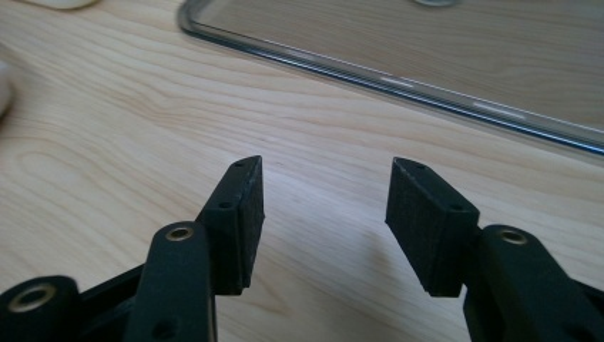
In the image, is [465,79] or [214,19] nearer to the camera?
[465,79]

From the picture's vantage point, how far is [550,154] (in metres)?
0.13

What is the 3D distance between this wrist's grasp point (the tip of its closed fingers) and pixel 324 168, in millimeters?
26

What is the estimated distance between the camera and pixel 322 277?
0.11 meters

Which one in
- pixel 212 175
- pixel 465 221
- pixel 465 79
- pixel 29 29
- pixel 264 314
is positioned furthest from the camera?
pixel 29 29

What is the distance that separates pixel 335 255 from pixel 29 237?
12.8 centimetres

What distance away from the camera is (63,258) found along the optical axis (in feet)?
0.41

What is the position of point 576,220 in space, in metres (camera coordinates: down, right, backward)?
(0.019, 0.105, -0.117)

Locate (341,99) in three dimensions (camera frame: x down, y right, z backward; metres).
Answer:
(-0.037, 0.020, -0.159)

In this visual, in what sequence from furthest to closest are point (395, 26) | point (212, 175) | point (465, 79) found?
point (395, 26), point (465, 79), point (212, 175)

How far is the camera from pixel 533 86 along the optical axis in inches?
6.04

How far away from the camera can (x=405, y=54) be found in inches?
6.77

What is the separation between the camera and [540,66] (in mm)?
160

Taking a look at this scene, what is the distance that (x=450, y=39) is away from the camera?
17.7 cm

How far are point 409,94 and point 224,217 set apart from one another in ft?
0.40

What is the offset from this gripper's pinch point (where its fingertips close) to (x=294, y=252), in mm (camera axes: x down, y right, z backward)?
(25, -12, -6)

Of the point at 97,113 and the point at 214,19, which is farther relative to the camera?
the point at 214,19

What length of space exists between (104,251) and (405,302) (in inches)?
4.60

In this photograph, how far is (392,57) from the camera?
171mm

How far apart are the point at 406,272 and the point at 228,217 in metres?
0.07

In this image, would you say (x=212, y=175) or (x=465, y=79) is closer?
(x=212, y=175)

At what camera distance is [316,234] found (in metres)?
0.12

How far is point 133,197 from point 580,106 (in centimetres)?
21.0

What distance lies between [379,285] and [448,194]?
0.05 m

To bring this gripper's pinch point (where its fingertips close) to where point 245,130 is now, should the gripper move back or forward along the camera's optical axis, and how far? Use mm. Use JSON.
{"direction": "forward", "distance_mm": 40}

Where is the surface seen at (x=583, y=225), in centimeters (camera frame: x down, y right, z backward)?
(2.1, 10.6, -11.6)

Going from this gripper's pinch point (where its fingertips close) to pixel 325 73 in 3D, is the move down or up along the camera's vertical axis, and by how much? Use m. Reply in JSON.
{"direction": "up", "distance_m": 0.060}
